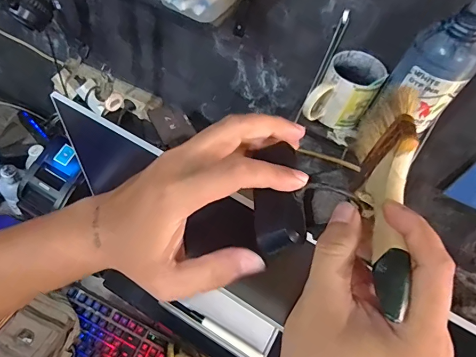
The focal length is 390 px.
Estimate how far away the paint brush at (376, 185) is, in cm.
27.0
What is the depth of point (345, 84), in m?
0.561
